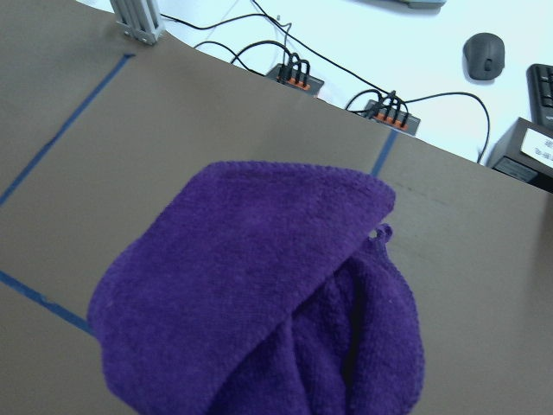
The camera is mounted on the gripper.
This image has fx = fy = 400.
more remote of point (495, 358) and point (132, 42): point (132, 42)
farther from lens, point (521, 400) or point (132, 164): point (132, 164)
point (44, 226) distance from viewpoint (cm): 48.0
